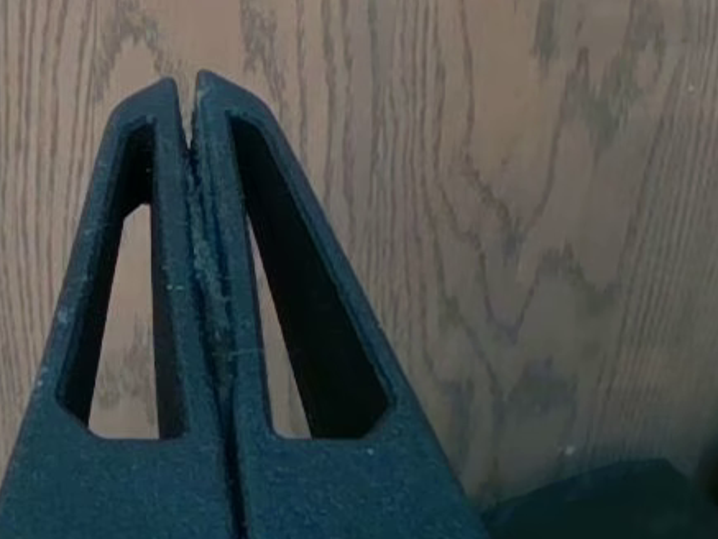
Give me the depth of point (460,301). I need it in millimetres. 546 mm.
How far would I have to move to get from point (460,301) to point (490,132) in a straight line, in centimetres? 9 cm.
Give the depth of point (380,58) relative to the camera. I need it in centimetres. 47 cm.
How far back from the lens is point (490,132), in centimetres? 50 cm.
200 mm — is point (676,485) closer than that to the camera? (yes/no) No.
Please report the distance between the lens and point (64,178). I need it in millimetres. 473 mm.
